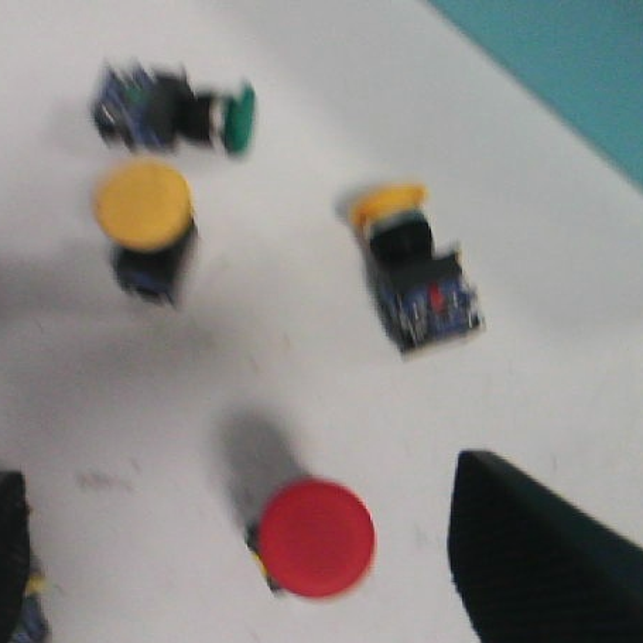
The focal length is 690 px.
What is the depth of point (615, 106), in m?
0.334
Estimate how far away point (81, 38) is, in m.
0.389
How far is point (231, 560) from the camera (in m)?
0.298
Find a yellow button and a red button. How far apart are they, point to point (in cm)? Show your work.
Yellow button: pixel (144, 208), depth ≈ 26.7 cm
Red button: pixel (317, 533), depth ≈ 22.5 cm
Gap across the image ≈ 12.8 cm
Depth gap = 26.7 - 22.5 = 4.2 cm
Distance = sqrt(gap across the image^2 + depth gap^2) = sqrt(12.8^2 + 4.2^2) = 13.5 cm
